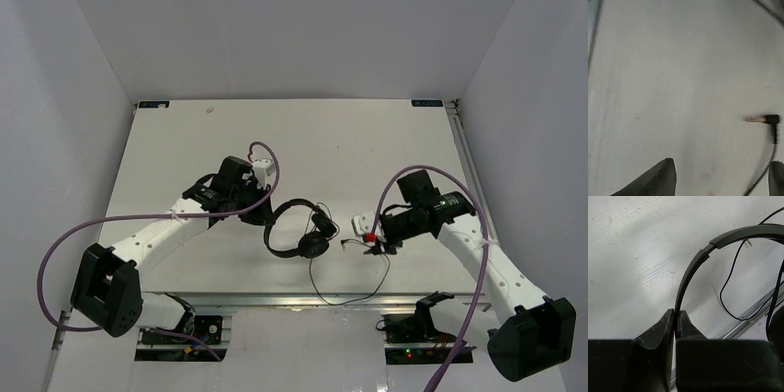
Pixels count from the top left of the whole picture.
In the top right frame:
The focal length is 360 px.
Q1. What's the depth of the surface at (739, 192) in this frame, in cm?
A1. about 27.7cm

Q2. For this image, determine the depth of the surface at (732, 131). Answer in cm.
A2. about 27.8cm

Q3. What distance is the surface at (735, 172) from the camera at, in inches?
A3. about 10.9in

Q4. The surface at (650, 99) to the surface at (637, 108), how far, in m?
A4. about 0.012m

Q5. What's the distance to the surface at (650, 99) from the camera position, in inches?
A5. about 10.8in

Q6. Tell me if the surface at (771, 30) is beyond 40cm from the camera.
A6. no

